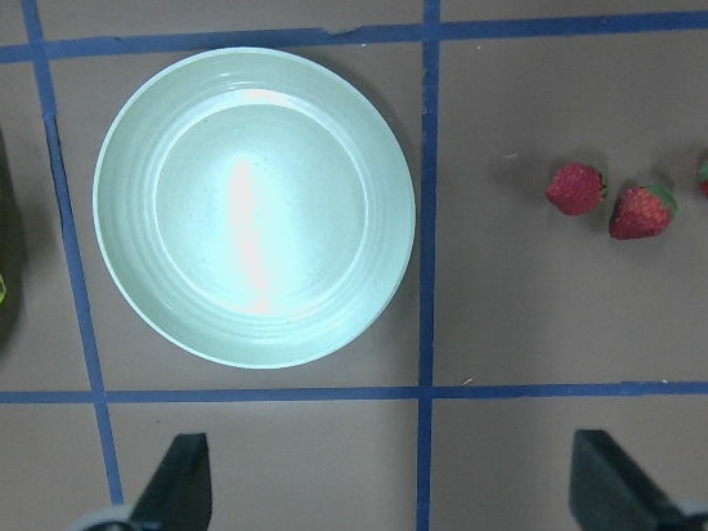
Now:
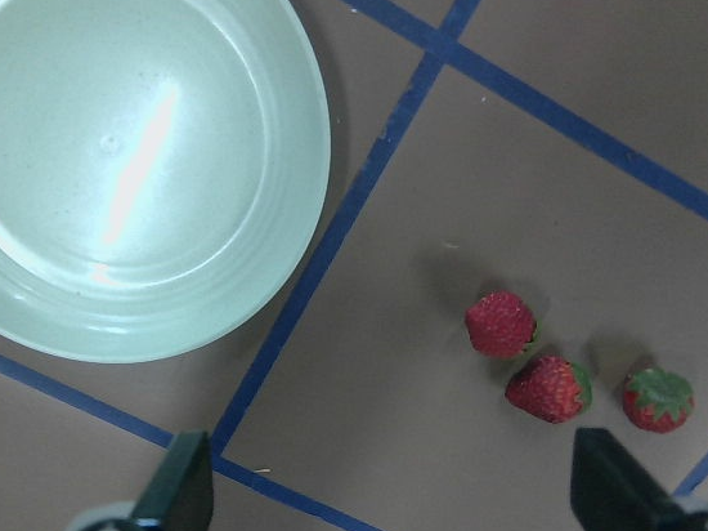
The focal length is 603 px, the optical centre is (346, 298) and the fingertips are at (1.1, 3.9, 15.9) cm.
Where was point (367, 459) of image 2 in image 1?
[537, 336]
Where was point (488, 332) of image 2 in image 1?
[568, 198]
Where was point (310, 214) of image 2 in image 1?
[405, 188]
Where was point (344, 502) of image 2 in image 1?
[538, 376]
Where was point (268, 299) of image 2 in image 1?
[408, 259]
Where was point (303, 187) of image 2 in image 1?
[391, 174]
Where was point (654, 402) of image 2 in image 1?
out of view
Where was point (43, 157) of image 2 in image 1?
[224, 249]
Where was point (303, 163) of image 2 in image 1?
[383, 158]
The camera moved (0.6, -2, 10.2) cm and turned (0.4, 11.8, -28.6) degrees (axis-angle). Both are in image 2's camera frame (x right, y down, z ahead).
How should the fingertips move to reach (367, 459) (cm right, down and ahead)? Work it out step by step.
Same point in image 1: (537, 336)
Lens distortion: small
Corrected for the turn = (537, 336) rotated by (-0.4, -11.8, 28.6) degrees = (372, 393)
Parallax in y = 393 - 459 = -66 px
Pixels from centre = 393 - 298 = 95 px
Depth = (focal length * move down - pixels from centre * move ahead) / parallax = (603 * (-2) - 95 * 10.2) / (-66) = (-1206 - 969) / (-66) = -2175 / (-66) = 33.0 cm
Right of the camera = (x - centre x) * depth / focal length = (367 - 346) * 33.0 / 603 = 1.1 cm
Down from the camera = (y - centre y) * depth / focal length = (459 - 298) * 33.0 / 603 = 8.8 cm
From the fingertips = (right, down, depth) - fingertips = (1.1, 8.8, 33.0) - (1.1, 3.9, 15.9) = (0.0, 4.9, 17.1) cm
Would closing now pinch that exact spot? no
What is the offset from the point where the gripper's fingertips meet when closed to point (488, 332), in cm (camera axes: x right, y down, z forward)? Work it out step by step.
Same point in image 1: (568, 198)
Lens distortion: small
Corrected for the turn = (568, 198) rotated by (-0.4, -11.8, 28.6) degrees = (458, 290)
Parallax in y = 290 - 332 = -42 px
Pixels from centre = 290 - 298 = -8 px
Depth = (focal length * move down - pixels from centre * move ahead) / parallax = (603 * (-2) - (-8) * 10.2) / (-42) = (-1206 - (-81.6)) / (-42) = -1124.4 / (-42) = 26.8 cm
Right of the camera = (x - centre x) * depth / focal length = (488 - 346) * 26.8 / 603 = 6.3 cm
Down from the camera = (y - centre y) * depth / focal length = (332 - 298) * 26.8 / 603 = 1.5 cm
From the fingertips = (right, down, depth) - fingertips = (6.3, 1.5, 26.8) - (1.1, 3.9, 15.9) = (5.2, -2.4, 10.9) cm
Would closing now pinch that exact spot? no
